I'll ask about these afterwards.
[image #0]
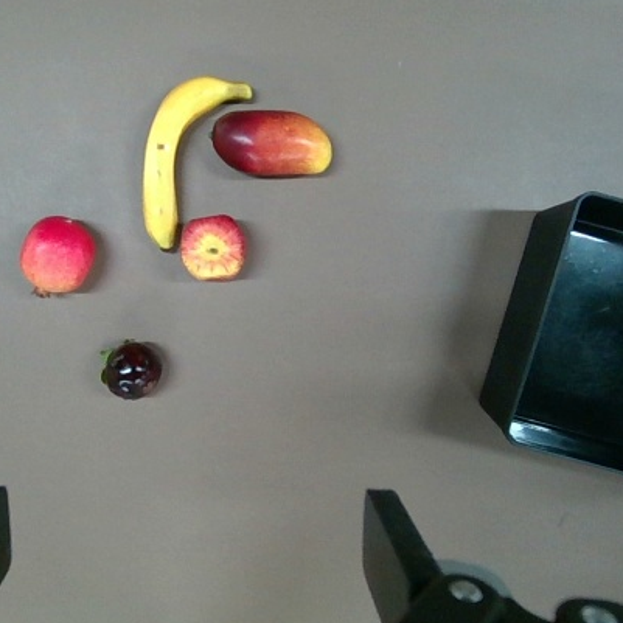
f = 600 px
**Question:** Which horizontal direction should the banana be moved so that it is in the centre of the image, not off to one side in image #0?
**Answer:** right

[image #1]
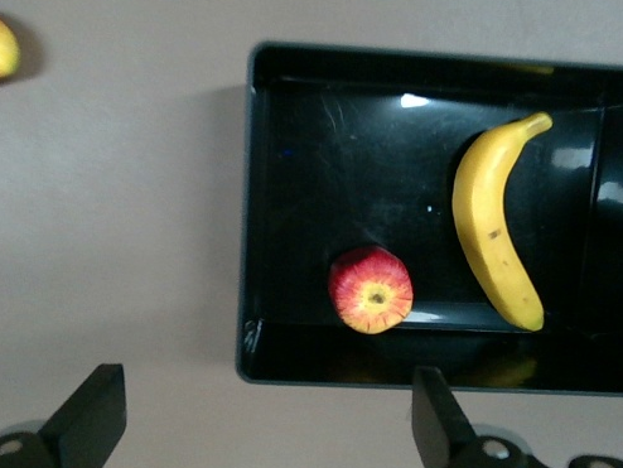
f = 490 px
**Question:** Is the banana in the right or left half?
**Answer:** right

